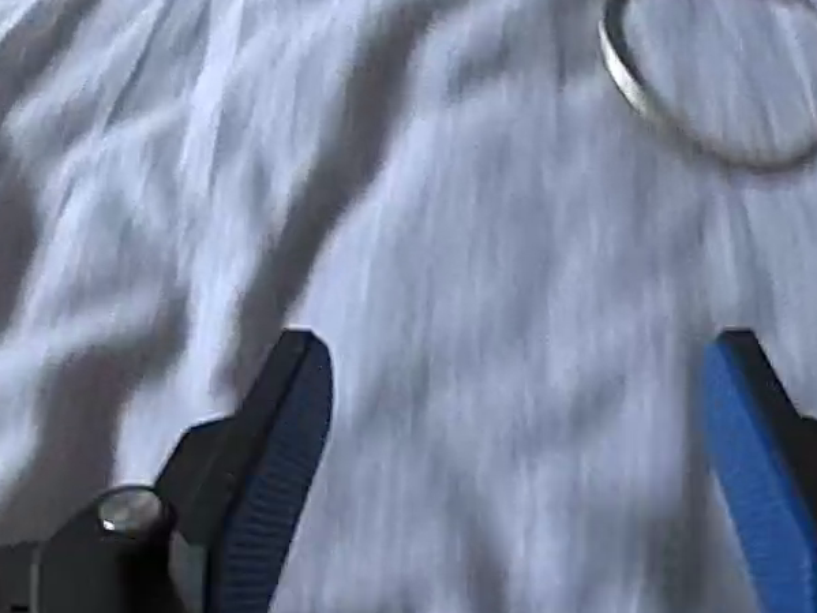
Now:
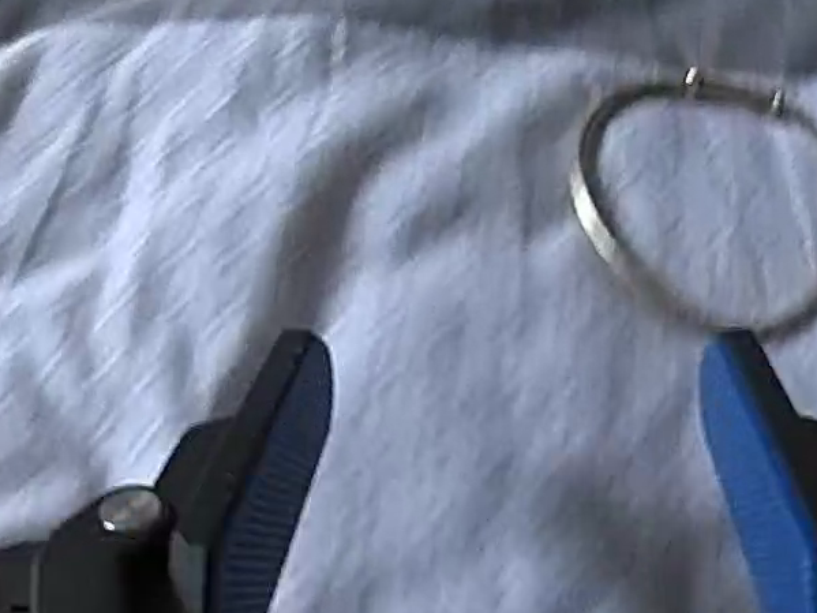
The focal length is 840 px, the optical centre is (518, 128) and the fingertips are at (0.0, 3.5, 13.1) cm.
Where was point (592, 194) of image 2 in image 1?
[617, 49]
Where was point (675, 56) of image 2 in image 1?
out of view
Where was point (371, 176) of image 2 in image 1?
[424, 34]
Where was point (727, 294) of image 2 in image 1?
[738, 132]
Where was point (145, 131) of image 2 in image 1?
[223, 3]
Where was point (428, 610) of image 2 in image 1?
[480, 392]
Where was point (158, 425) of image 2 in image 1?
[238, 240]
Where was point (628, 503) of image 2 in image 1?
[657, 304]
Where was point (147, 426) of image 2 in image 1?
[227, 245]
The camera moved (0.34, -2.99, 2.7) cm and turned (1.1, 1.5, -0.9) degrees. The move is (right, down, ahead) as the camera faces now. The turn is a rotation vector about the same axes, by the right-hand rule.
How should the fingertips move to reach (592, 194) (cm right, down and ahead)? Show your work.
In image 1: (617, 49)
Lens distortion: small
Without the rotation = (617, 49) rotated by (-1.1, -1.5, 0.9) degrees = (596, 67)
Shift in y = 67 − 194 = -127 px
Pixels from centre = 67 − 128 = -61 px
Depth = (focal length × move down − pixels from centre × move ahead) ÷ shift = (840 × (-2.99) − (-61) × 2.7) ÷ (-127) = (-2511.6 − (-164.7)) ÷ (-127) = -2346.9 ÷ (-127) = 18.5 cm
Right of the camera = (x − centre x) × depth ÷ focal length = (592 − 518) × 18.5 ÷ 840 = 1.6 cm
Down from the camera = (y − centre y) × depth ÷ focal length = (194 − 128) × 18.5 ÷ 840 = 1.5 cm
Offset = (right, down, depth) − fingertips = (1.6, 1.5, 18.5) − (0.0, 3.5, 13.1) = (1.6, -2.0, 5.4) cm
Between the fingers? no
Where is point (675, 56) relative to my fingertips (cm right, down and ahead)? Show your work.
In image 1: out of view, so can't triangulate
Depth by eye ≈ 20.8 cm
Right of the camera = (x − centre x) × depth ÷ focal length = (675 − 518) × 20.8 ÷ 840 = 3.9 cm
Down from the camera = (y − centre y) × depth ÷ focal length = (56 − 128) × 20.8 ÷ 840 = -1.8 cm
Offset = (right, down, depth) − fingertips = (3.9, -1.8, 20.8) − (0.0, 3.5, 13.1) = (3.9, -5.3, 7.7) cm
Between the fingers? no
